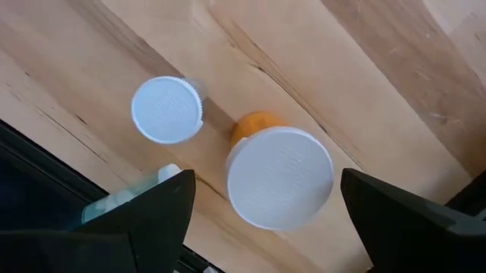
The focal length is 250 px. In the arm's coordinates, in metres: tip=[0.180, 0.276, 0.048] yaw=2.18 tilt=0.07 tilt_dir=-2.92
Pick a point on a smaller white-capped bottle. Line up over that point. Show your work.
Smaller white-capped bottle: pixel (168, 110)
Where the gripper would land: (272, 178)
Error right in the image ~ -0.042 m
Error up in the image ~ 0.031 m
Image right, in the arm's axes = (cos(yaw), sin(yaw)) = (cos(2.18), sin(2.18)) = (-0.572, 0.820)
Image up, in the arm's axes = (-sin(yaw), cos(yaw)) = (-0.820, -0.572)
Move = error right * image right + error up * image up = -0.042 * (-0.572, 0.820) + 0.031 * (-0.820, -0.572) = (-0.001, -0.052) m
New position = tip + move = (0.180, 0.276) + (-0.001, -0.052) = (0.179, 0.224) m
Length of the move = sqrt((-0.001)**2 + (-0.052)**2) = 0.052 m
Lined up to begin with (within 0.02 m)? 0.052 >= 0.02, so no
